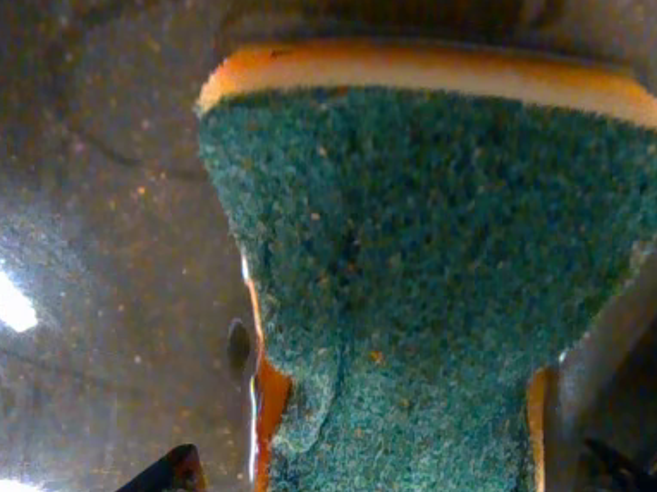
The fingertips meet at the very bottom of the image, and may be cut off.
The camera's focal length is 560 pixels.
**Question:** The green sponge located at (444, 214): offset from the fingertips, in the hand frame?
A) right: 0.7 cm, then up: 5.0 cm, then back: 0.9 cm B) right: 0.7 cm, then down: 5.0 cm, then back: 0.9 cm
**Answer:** A)

